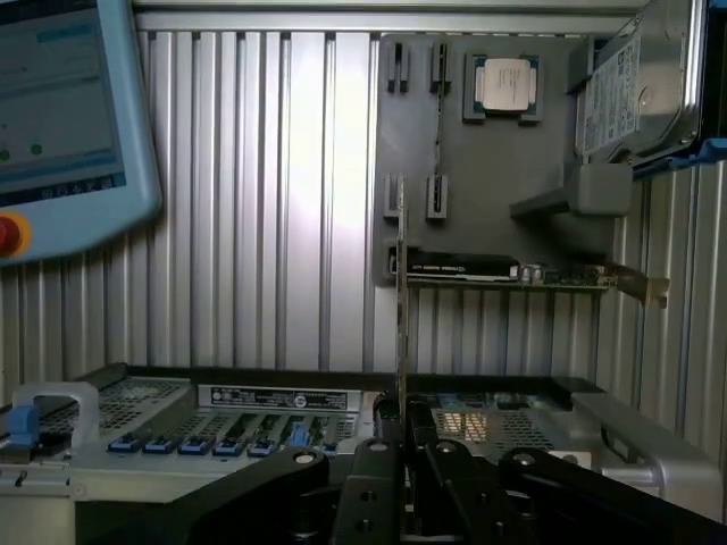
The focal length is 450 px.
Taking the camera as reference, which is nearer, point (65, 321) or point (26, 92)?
point (26, 92)

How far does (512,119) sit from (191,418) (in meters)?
0.365

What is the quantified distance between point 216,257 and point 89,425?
17.3 cm

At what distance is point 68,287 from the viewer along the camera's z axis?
0.403 m

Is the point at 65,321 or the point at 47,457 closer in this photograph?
the point at 47,457

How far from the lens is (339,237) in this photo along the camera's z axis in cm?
39.4

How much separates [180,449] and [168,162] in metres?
0.255

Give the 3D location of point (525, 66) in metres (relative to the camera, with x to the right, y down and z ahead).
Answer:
(0.133, -0.173, 0.363)

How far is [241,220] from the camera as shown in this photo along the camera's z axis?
396 mm

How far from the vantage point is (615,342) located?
15.31 inches

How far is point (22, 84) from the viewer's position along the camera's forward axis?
1.200 feet

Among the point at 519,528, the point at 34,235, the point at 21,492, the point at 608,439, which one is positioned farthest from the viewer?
the point at 34,235

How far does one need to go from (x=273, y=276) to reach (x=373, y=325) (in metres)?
0.098

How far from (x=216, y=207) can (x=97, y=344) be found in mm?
166

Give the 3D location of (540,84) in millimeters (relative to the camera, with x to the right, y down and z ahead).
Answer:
(146, -159, 366)

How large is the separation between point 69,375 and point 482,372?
37.2 cm

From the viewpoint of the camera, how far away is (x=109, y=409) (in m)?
0.321

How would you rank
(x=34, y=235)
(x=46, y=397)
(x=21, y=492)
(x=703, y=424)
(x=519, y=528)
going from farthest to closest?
(x=703, y=424)
(x=34, y=235)
(x=46, y=397)
(x=21, y=492)
(x=519, y=528)

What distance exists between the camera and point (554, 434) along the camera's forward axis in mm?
293

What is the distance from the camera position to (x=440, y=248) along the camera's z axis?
38.2cm

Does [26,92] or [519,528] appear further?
[26,92]

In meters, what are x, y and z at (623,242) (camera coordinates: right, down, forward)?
(0.226, -0.031, 0.386)

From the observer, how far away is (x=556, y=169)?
0.379m
